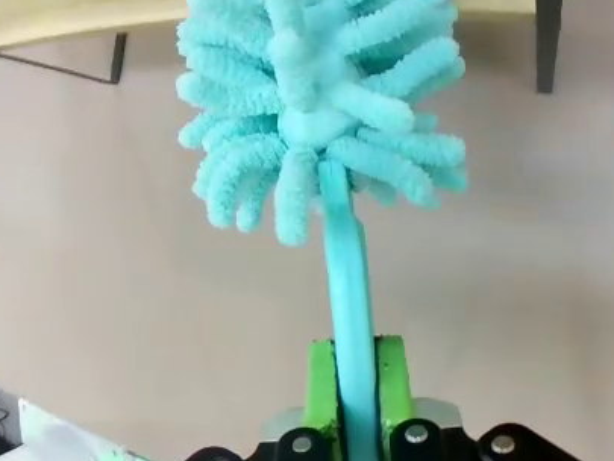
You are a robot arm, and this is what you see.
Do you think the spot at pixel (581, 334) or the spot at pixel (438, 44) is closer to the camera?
the spot at pixel (438, 44)

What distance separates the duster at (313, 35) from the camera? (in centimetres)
roughly 11.8 centimetres

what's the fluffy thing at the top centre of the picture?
head of a light blue microfiber duster

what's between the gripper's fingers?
a light blue handle

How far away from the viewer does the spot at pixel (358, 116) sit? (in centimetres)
roughly 12.0 centimetres

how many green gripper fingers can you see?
There are two green gripper fingers.

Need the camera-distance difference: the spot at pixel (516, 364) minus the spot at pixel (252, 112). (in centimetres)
roughly 22.3 centimetres

